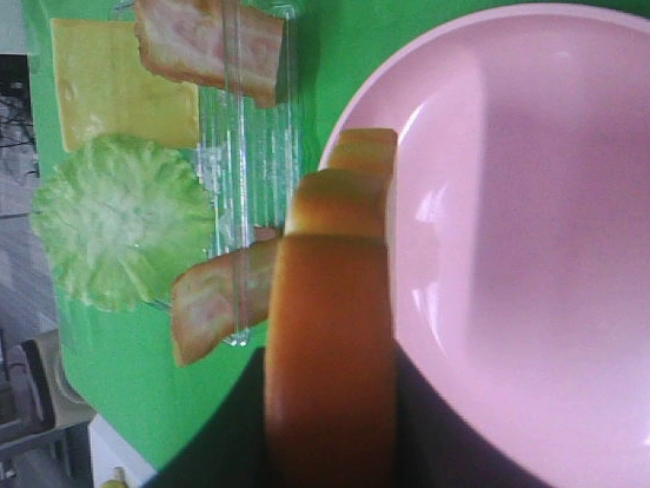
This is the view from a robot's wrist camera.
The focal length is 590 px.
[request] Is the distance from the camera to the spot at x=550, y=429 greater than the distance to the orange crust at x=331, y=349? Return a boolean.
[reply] True
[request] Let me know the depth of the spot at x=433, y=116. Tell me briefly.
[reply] Depth: 255 mm.
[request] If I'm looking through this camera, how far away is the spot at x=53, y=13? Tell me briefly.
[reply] About 587 mm from the camera.
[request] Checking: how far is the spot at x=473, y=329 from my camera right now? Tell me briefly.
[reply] About 259 mm.
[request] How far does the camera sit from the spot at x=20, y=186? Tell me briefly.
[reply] 3739 mm or so.
